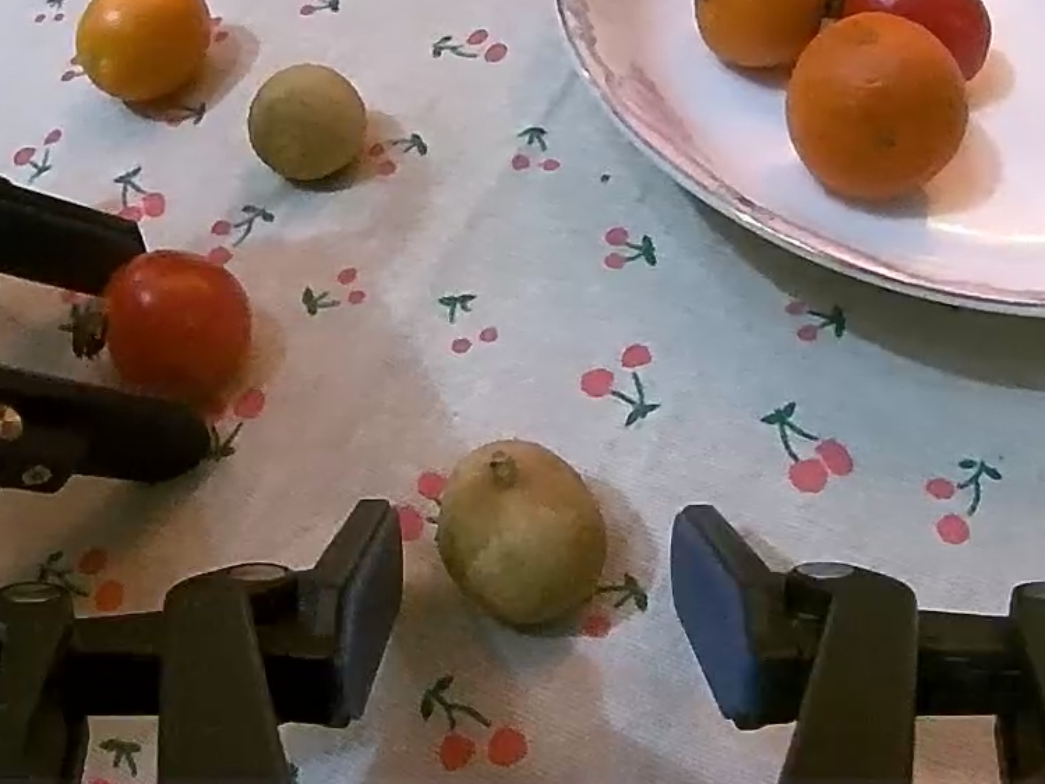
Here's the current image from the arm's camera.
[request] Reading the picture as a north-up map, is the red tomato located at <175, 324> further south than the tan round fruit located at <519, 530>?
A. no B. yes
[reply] A.
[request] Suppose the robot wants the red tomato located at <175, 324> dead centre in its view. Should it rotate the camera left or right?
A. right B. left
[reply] B.
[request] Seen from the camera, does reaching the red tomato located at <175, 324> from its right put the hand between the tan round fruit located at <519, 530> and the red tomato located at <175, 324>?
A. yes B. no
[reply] A.
